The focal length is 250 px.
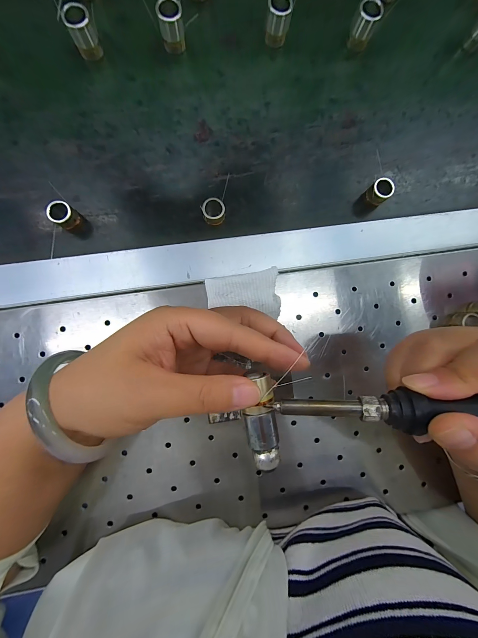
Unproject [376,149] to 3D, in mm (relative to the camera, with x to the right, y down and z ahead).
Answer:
(144, -178, 255)

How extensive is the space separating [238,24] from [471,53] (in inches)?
10.02

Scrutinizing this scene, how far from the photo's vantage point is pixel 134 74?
0.245 metres

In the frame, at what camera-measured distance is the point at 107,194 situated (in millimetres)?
242

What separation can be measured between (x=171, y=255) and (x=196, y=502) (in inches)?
9.07

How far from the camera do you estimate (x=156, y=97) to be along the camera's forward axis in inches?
9.68

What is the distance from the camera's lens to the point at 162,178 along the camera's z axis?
0.245 metres

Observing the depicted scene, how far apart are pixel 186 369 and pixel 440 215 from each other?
286mm

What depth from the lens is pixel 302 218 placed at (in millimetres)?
244

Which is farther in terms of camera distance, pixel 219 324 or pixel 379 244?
pixel 379 244

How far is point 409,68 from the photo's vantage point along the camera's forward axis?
10.23 inches

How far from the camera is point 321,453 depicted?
0.810 ft

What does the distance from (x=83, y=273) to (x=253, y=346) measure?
7.26 inches

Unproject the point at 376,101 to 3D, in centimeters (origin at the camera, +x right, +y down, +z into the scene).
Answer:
(14.4, -22.8, 25.5)

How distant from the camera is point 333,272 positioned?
0.244 meters

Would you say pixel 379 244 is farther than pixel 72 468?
Yes

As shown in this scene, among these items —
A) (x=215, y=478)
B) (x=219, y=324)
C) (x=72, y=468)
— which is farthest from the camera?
(x=215, y=478)

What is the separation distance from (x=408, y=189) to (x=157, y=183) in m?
0.254

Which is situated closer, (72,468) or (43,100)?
(72,468)

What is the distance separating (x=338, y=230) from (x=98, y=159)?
0.247 metres

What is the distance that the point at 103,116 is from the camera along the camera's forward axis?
0.243 metres

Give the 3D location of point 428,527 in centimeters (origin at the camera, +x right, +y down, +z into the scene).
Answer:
(16.8, 18.3, 22.8)

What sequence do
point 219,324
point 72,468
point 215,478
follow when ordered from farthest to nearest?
point 215,478
point 72,468
point 219,324
